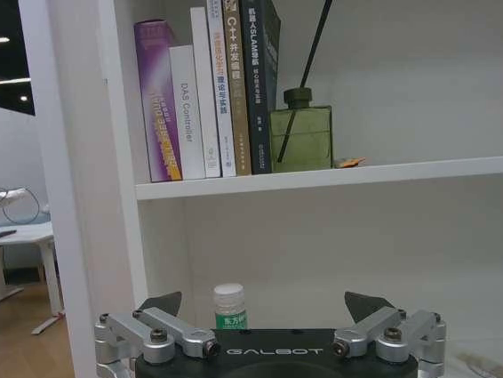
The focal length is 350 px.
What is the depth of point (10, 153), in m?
4.227
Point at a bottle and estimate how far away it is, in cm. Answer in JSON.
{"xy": [229, 295], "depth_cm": 44.4}
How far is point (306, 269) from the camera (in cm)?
65.9
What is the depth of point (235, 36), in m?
0.432
